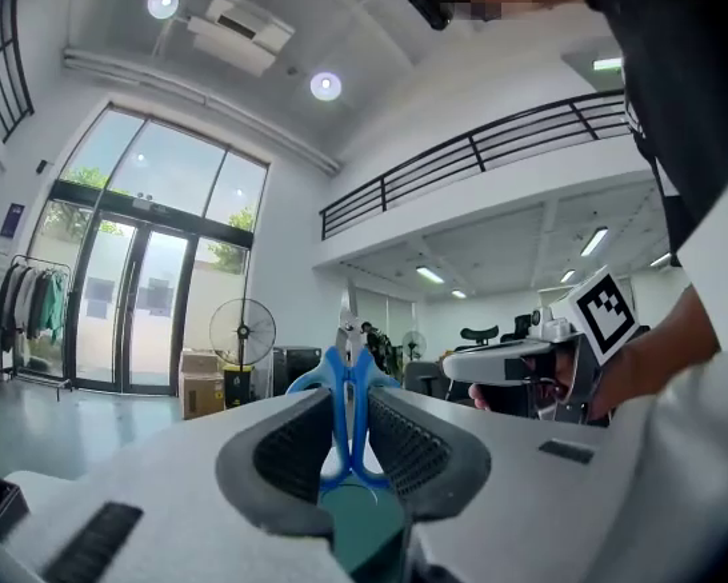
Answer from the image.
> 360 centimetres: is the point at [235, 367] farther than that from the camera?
nope
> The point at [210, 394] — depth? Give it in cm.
approximately 184.1 centimetres
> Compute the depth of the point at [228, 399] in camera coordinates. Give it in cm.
approximately 225.3 centimetres
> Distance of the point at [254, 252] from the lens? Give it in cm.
approximately 323.7 centimetres
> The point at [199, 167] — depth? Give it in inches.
approximately 103.9 inches
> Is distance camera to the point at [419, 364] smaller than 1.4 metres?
nope
